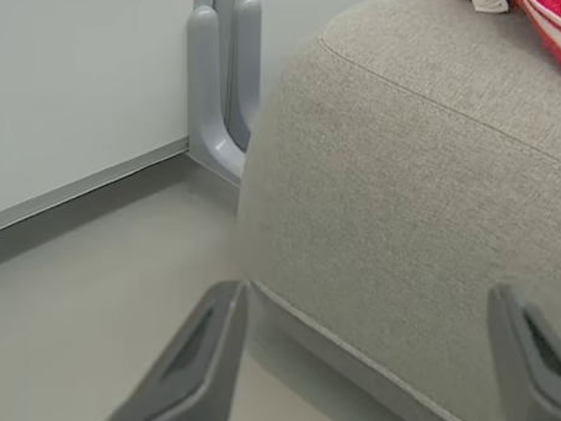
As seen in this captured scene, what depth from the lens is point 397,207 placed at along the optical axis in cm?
39.7

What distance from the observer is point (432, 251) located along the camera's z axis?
38.9 cm

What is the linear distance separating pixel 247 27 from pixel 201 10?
0.081 m

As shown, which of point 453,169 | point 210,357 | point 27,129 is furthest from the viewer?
point 27,129

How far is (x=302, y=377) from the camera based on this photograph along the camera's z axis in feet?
1.962

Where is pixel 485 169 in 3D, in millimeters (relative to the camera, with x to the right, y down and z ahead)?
(129, -27, 365)

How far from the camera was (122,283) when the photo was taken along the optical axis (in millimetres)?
673

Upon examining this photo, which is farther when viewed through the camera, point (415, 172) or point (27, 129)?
point (27, 129)

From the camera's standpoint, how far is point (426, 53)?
1.357ft

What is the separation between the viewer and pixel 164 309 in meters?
0.651

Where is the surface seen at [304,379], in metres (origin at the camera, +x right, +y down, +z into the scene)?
(0.026, 0.172, 0.596)

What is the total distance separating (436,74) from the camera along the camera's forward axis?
1.314 feet

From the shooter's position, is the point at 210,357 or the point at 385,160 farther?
the point at 385,160

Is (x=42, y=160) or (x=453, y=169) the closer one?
(x=453, y=169)

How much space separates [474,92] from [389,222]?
3.97 inches

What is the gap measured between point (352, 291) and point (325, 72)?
0.163 meters

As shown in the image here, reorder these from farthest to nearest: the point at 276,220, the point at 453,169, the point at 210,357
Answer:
1. the point at 276,220
2. the point at 453,169
3. the point at 210,357

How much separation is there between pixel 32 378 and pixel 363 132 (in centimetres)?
38.6

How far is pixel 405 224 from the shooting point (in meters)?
0.396

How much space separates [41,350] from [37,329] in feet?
0.094

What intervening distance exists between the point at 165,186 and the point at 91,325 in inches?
9.74

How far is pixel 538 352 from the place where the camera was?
3.31 inches

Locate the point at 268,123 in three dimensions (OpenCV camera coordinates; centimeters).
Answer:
(-0.6, -6.7, 47.5)
